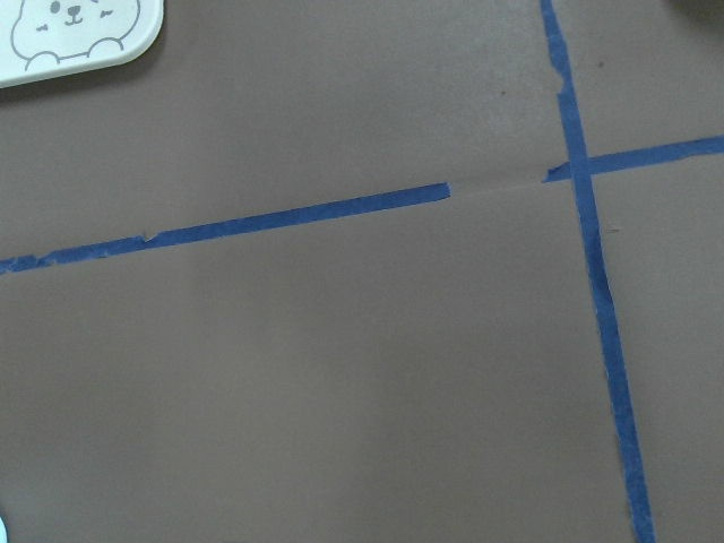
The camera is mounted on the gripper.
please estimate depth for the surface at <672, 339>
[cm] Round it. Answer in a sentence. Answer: In this image, the depth of the surface at <672, 339> is roughly 27 cm.
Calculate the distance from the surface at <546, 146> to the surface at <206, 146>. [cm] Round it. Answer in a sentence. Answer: The distance of the surface at <546, 146> from the surface at <206, 146> is about 21 cm.
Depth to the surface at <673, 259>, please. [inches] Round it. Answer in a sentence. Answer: The depth of the surface at <673, 259> is 11 in.
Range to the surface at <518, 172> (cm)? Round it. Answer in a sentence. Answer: The distance between the lens and the surface at <518, 172> is 30 cm.
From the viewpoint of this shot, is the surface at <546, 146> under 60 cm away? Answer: Yes
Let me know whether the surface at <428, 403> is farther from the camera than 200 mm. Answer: Yes
